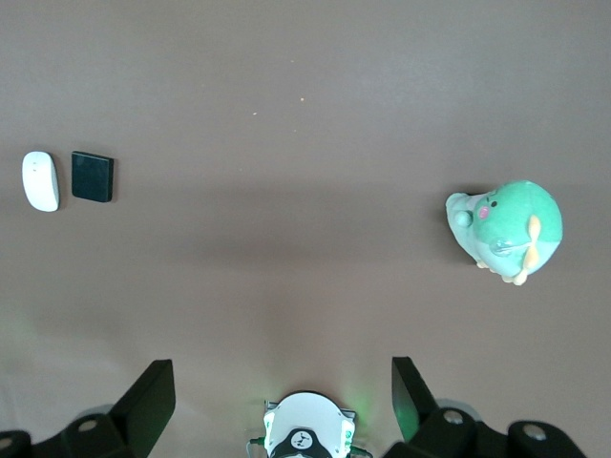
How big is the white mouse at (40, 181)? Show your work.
Actual size ~ 11.2 cm
Opposite edges: (36, 152), (44, 211)
Apparent size = sqrt((44 - 36)**2 + (211 - 152)**2) = 60 px
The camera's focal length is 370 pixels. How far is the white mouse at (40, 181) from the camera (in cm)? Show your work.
Depth = focal length * actual size / apparent size = 370 * 11.2 / 60 = 69.1 cm
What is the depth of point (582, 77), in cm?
53.5
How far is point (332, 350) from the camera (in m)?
0.716
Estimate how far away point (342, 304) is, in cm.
68.7
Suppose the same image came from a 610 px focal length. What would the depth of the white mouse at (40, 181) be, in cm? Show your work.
Depth = focal length * actual size / apparent size = 610 * 11.2 / 60 = 113.9 cm
